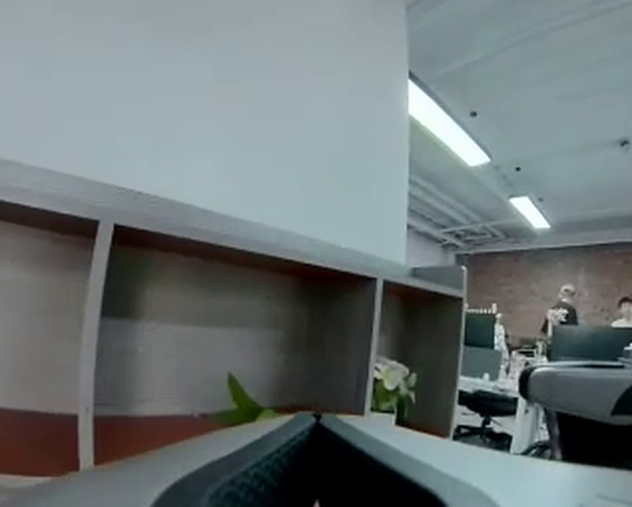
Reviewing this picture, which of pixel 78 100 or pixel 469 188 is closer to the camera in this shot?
pixel 78 100

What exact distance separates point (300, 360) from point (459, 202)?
13.564 feet

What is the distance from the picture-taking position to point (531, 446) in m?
1.515

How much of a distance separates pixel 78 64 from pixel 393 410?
0.654 m

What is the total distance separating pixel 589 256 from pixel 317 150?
5.201 m

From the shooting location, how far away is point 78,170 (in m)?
0.295

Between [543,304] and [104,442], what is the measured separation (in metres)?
5.404

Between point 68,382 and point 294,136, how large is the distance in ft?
1.552

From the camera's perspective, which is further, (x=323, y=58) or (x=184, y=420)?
(x=323, y=58)

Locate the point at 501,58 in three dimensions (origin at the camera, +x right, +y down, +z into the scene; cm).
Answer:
(123.5, -131.9, 165.5)

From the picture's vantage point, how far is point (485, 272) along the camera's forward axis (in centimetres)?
483.2

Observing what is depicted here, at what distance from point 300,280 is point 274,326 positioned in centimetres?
8.3

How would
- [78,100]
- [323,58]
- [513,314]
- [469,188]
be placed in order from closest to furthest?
[78,100] → [323,58] → [469,188] → [513,314]

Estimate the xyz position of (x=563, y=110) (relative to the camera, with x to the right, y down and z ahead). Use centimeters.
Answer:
(199.0, -118.2, 192.8)

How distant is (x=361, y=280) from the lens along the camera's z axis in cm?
39.7

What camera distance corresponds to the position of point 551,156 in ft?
8.388

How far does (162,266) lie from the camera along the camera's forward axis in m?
0.345

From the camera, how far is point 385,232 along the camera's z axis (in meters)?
0.616

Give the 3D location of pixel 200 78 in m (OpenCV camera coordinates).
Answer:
(-0.168, -0.258, 0.395)

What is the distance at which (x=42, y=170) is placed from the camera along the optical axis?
26.2cm

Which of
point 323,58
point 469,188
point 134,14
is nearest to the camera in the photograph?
point 134,14

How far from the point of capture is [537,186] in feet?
10.375

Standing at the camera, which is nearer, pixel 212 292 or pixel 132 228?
pixel 132 228
